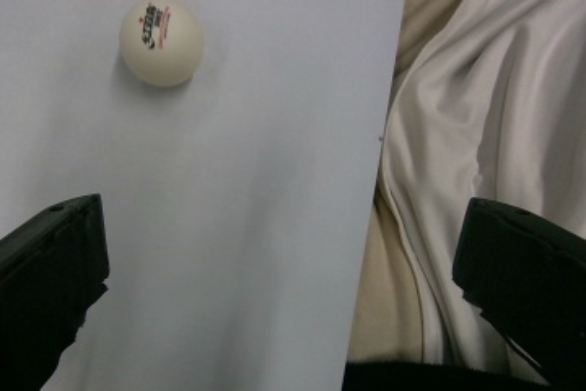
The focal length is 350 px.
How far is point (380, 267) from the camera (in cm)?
25.4
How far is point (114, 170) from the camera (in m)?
0.19
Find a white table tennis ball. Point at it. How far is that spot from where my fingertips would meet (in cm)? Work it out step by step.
Where the fingertips would meet: at (277, 219), depth ≈ 11.4 cm
White table tennis ball: at (161, 38), depth ≈ 15.6 cm
Ahead = object depth - fingertip depth = 15.6 - 11.4 = 4.2 cm
Right of the fingertips ≈ -4.7 cm
Down from the fingertips ≈ -7.7 cm
Total distance = sqrt(ahead^2 + right^2 + down^2) = sqrt(4.2^2 + (-4.7)^2 + (-7.7)^2) = 10.0 cm
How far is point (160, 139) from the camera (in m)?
0.19
